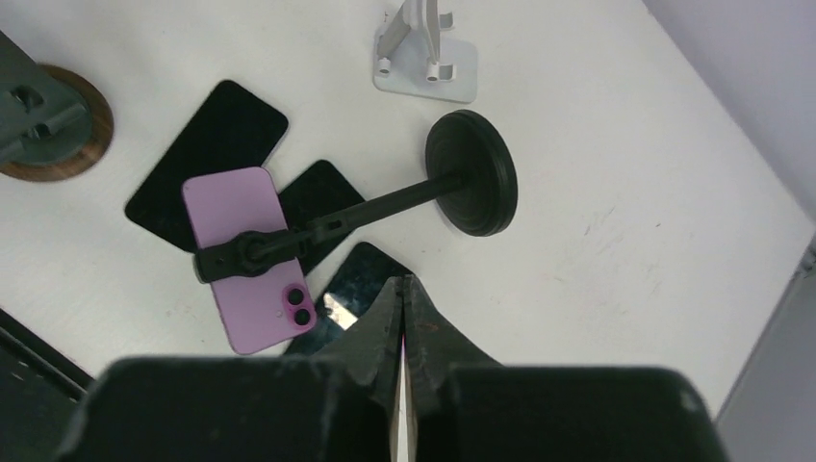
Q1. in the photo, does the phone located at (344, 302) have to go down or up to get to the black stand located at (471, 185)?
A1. Up.

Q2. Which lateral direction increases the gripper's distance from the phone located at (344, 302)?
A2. Right.

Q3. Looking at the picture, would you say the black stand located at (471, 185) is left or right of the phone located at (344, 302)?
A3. Right.

